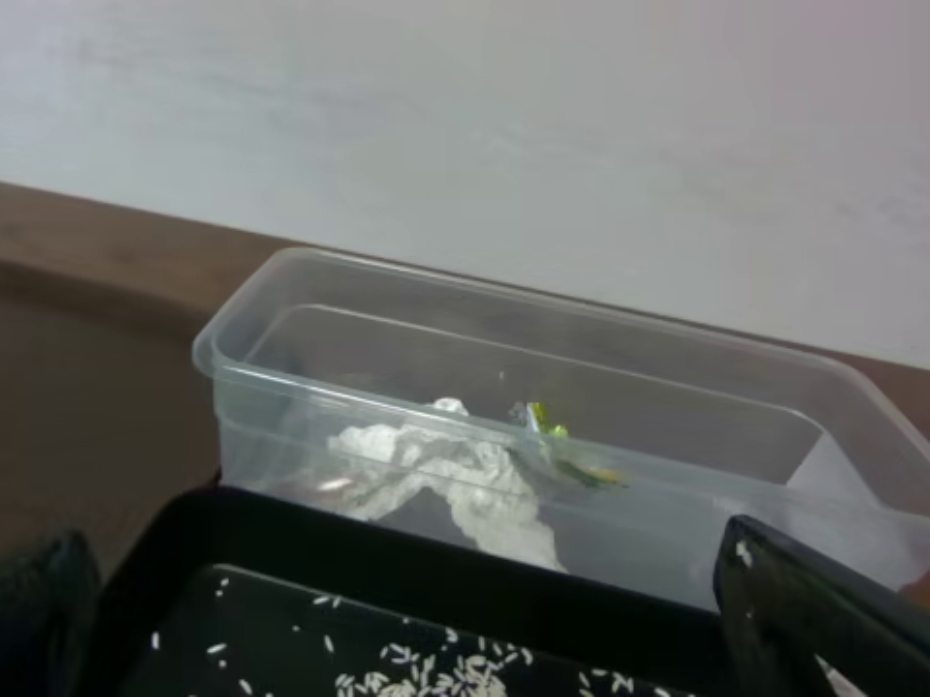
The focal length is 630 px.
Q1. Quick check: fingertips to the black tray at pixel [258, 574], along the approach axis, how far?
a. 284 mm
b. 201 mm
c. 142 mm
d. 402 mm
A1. c.

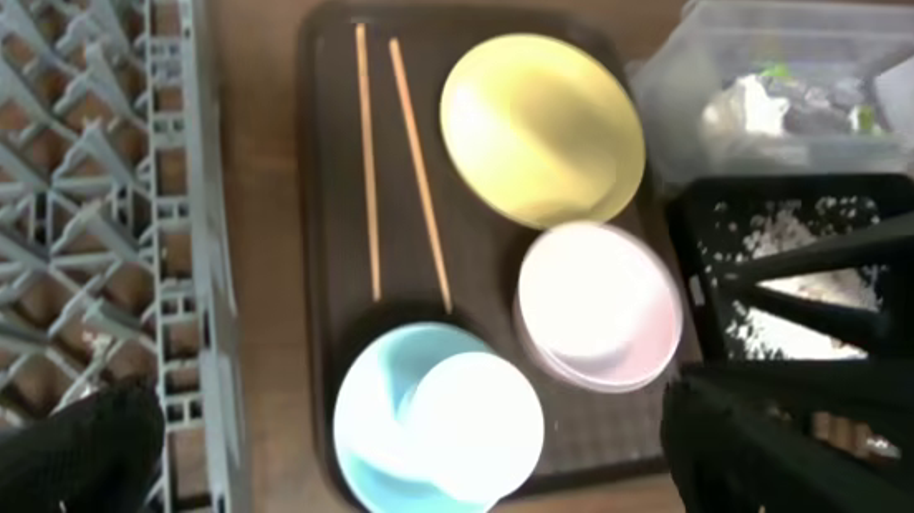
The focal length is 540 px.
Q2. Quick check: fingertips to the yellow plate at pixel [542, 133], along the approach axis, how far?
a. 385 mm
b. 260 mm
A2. a.

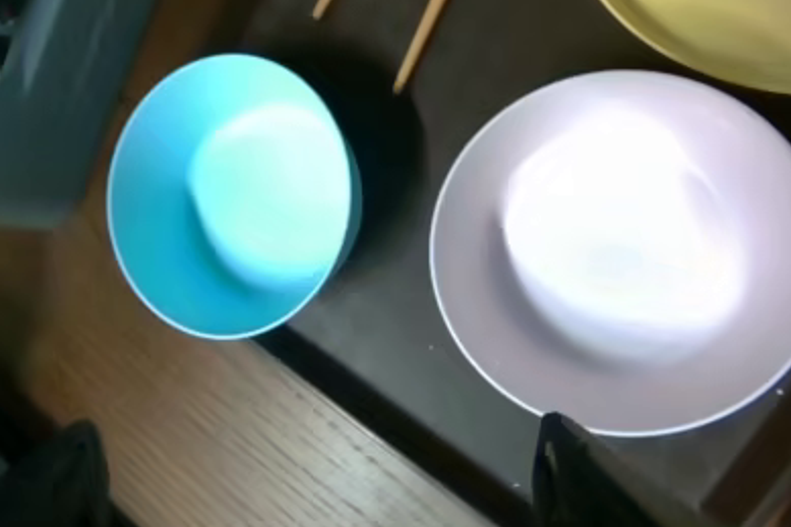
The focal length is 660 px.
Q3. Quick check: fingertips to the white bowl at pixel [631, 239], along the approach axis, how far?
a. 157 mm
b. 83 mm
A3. a.

